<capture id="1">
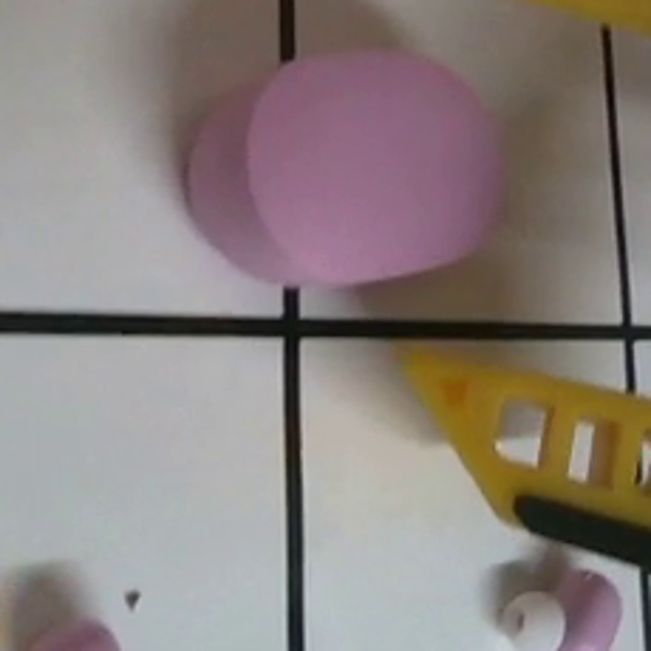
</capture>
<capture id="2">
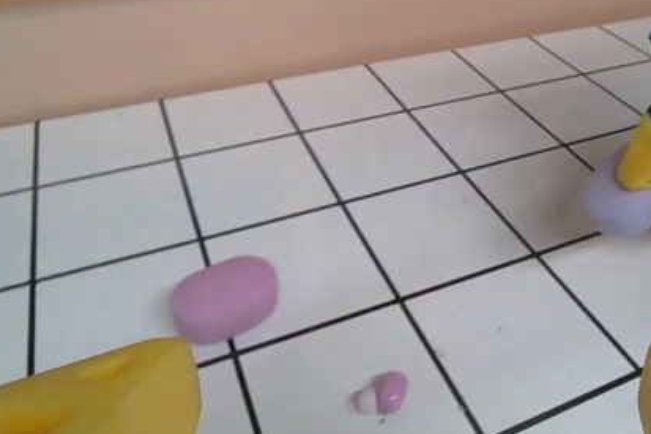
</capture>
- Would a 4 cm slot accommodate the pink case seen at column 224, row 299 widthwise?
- no
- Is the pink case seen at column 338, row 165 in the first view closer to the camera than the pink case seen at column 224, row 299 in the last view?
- yes
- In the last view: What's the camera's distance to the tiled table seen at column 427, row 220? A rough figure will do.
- 44 cm
